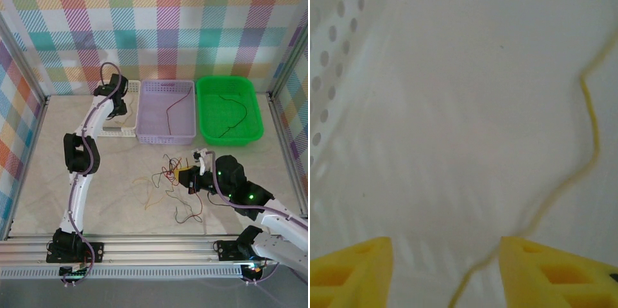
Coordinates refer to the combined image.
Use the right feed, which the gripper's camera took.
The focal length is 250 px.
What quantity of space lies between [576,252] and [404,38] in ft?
0.58

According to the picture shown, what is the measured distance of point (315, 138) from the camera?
0.471 ft

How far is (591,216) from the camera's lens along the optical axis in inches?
6.35

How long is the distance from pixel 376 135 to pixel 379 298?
0.357ft

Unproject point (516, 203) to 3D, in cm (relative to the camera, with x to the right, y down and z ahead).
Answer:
(3.3, 3.1, 16.2)

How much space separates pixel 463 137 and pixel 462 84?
34 mm

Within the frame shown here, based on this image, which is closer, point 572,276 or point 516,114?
point 572,276

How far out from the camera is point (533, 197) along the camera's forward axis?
16.2 cm

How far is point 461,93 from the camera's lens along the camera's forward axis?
6.54 inches

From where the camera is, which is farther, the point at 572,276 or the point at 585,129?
the point at 585,129

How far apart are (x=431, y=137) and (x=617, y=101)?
4.71 inches

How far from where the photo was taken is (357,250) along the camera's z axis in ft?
0.25

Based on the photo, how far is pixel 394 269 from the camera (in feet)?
0.52

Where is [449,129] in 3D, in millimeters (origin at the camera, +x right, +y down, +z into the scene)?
(-9, -16, 165)

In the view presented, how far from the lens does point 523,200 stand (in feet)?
0.53

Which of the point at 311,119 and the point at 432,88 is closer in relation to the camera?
the point at 311,119

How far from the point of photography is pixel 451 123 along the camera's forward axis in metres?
0.17
